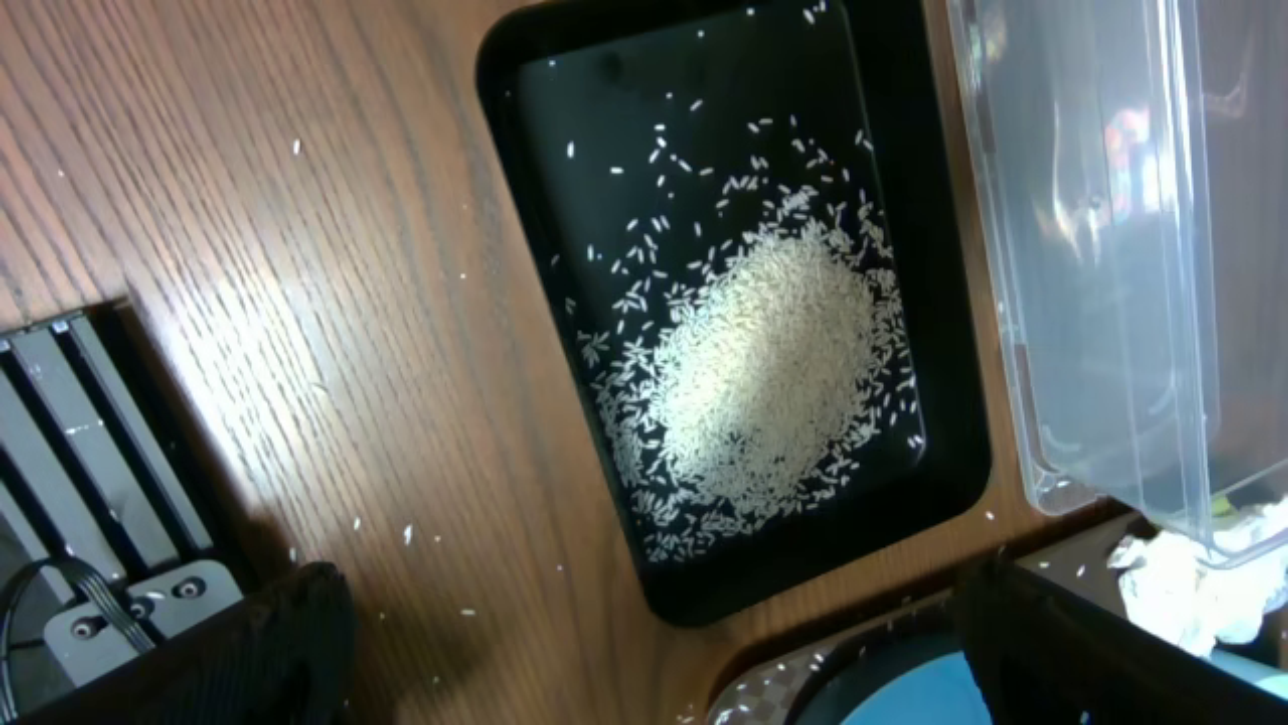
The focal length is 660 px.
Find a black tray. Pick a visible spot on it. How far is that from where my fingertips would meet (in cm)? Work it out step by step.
Where the fingertips would meet: at (643, 595), depth: about 9.5 cm
Black tray: at (767, 67), depth: about 29.8 cm
Forward = object depth - fingertip depth = 29.8 - 9.5 = 20.3 cm
Right of the fingertips: about 5.5 cm
Down from the fingertips: about -16.9 cm
Total distance = sqrt(forward^2 + right^2 + down^2) = sqrt(20.3^2 + 5.5^2 + (-16.9)^2) = 27.0 cm
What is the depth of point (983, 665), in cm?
9.0
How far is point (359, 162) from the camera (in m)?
0.269
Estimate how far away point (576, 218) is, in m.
0.291
